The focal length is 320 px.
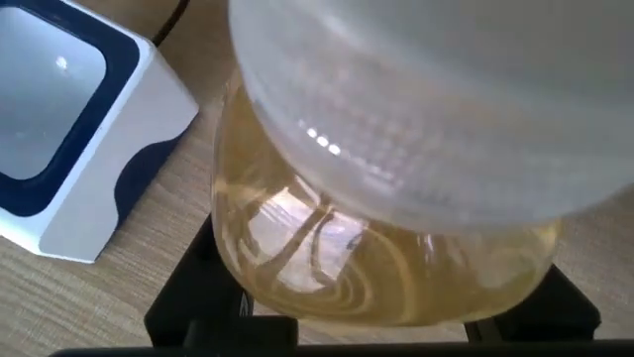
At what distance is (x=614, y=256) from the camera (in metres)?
0.207

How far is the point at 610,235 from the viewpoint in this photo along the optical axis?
0.696 ft

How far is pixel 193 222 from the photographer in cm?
20.3

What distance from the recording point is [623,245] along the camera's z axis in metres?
0.210

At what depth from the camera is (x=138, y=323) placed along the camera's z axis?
0.187m
